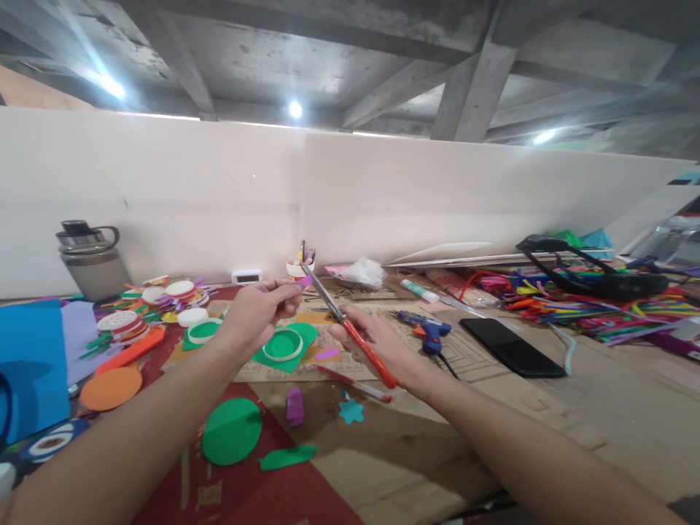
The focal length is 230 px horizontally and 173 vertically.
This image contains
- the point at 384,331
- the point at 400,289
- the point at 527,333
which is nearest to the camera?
the point at 384,331

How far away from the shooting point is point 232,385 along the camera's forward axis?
31.7 centimetres

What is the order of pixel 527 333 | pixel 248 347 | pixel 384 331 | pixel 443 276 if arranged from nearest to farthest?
pixel 248 347, pixel 384 331, pixel 527 333, pixel 443 276

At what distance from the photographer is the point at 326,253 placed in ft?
2.137

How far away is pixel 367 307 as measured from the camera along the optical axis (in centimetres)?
55.2

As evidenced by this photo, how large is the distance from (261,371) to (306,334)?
0.335ft

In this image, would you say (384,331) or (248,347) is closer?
(248,347)

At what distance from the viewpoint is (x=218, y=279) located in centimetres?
60.2

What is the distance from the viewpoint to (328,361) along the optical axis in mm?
379

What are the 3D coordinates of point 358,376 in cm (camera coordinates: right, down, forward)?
(1.0, 22.6, 35.4)

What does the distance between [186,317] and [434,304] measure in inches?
22.35

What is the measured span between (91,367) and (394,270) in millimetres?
761

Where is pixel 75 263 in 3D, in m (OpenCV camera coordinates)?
(-0.537, 0.002, 0.379)

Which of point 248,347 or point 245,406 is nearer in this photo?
point 248,347

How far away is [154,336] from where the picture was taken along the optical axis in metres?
0.368

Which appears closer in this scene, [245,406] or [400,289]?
[245,406]

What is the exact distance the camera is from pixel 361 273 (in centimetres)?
58.7

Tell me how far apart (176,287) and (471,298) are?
0.708 m

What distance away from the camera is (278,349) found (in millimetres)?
373

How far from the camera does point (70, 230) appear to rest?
0.352m

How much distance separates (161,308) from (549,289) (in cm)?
90.6

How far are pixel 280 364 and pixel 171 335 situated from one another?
0.738 ft

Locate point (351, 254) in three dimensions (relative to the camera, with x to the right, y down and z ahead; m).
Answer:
(0.002, -0.032, 0.691)
